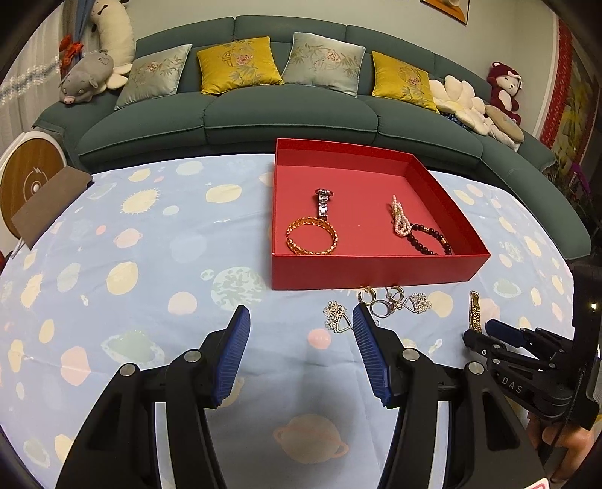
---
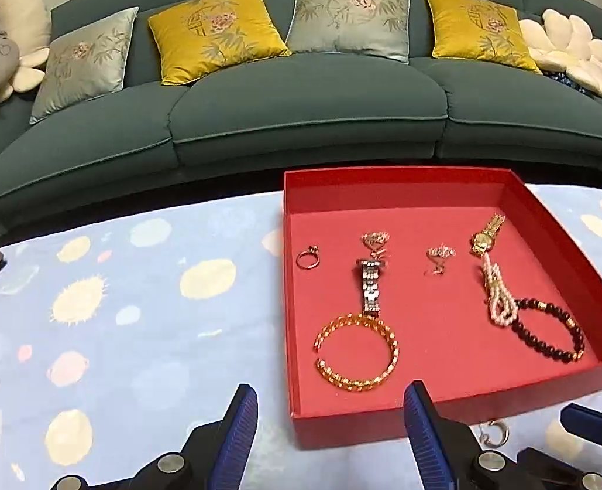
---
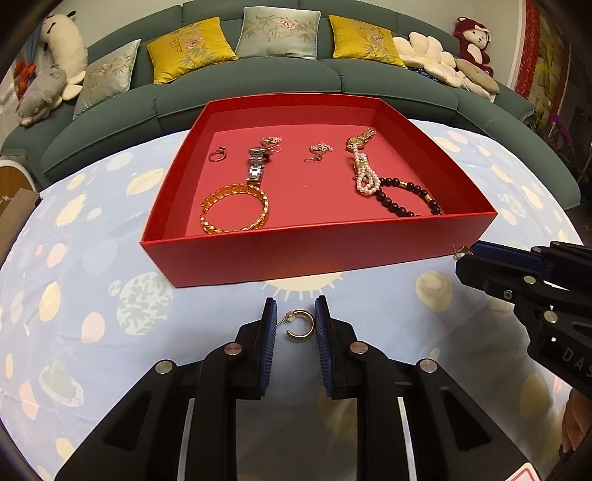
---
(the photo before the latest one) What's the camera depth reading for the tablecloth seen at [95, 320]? 27.7 cm
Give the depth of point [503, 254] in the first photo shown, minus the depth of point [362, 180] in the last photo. 8.1 cm
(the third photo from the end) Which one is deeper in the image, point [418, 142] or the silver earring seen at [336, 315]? point [418, 142]
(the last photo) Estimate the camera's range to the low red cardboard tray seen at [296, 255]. 12.6 cm
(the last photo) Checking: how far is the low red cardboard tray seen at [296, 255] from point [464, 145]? 41.0 cm
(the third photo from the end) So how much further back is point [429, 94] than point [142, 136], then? 31.1 cm
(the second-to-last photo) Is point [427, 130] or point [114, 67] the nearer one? point [427, 130]
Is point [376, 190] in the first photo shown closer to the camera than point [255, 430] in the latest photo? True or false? false
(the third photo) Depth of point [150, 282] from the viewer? 14.1 cm
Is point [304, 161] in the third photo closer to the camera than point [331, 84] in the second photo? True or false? true
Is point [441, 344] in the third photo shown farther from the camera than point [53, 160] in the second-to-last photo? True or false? false
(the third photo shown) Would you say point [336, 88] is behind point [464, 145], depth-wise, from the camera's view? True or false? true
